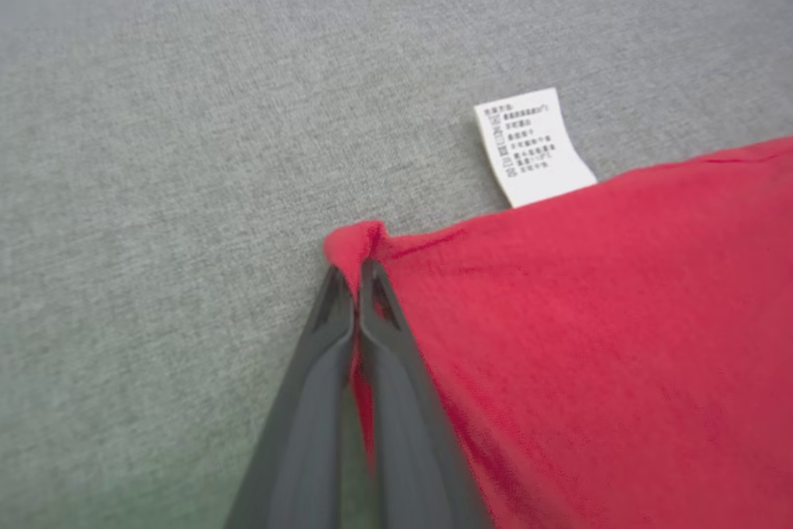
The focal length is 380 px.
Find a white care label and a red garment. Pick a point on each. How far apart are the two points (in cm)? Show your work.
White care label: at (542, 170), depth ≈ 10.9 cm
Red garment: at (635, 311), depth ≈ 9.6 cm
Difference in the image plane ≈ 4.2 cm
Depth difference = 10.9 - 9.6 = 1.3 cm
Total distance = sqrt(difference in the image plane^2 + depth difference^2) = sqrt(4.2^2 + 1.3^2) = 4.4 cm
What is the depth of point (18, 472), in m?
0.08
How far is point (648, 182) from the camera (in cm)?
10.9
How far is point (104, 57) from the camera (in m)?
0.13
